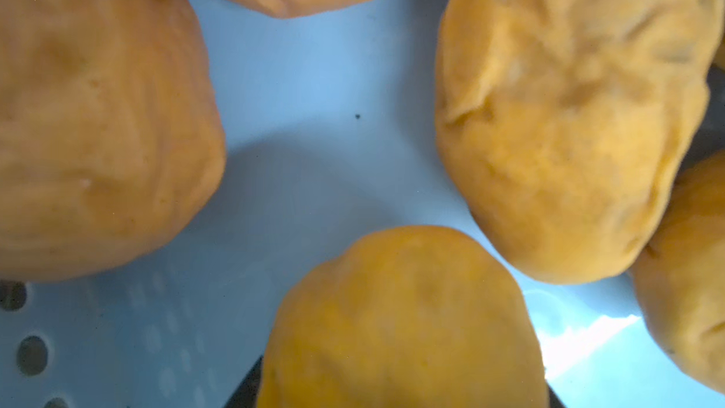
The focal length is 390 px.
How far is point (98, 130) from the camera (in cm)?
6.2
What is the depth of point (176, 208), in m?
0.08
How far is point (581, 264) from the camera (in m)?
0.08
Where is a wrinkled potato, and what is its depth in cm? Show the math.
Position in the image: (579, 38)
Edges: (441, 27), (704, 80)
Span in the image = √((704 - 441)² + (80 - 27)²) = 268 px
Physical span ≈ 4.8 cm
Distance from the camera = focal length · physical span / span in the image = 390 · 4.8 / 268 = 7.0 cm
